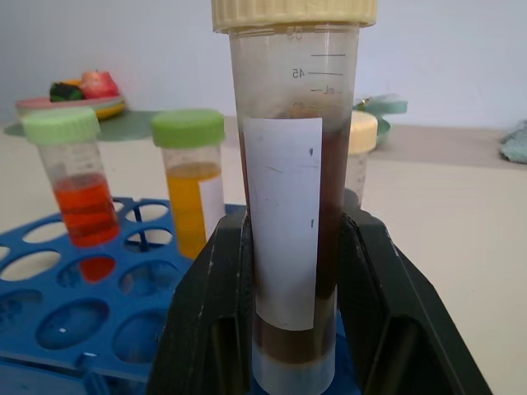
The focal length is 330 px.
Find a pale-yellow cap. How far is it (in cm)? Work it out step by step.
Location: (231, 14)
Edges: (212, 16), (375, 16)
Size in pixels = 375 - 212 = 163 px
Physical size ~ 3.4 cm
Depth = focal length * physical size / size in pixels = 330 * 3.4 / 163 = 6.9 cm
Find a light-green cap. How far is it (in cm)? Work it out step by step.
Location: (196, 127)
Edges: (153, 131), (223, 126)
Size in pixels = sqrt((223 - 153)**2 + (131 - 126)**2) = 70 px
Physical size ~ 3.5 cm
Depth = focal length * physical size / size in pixels = 330 * 3.5 / 70 = 16.5 cm
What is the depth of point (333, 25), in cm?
6.4
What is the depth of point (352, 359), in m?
0.073
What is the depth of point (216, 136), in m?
0.169
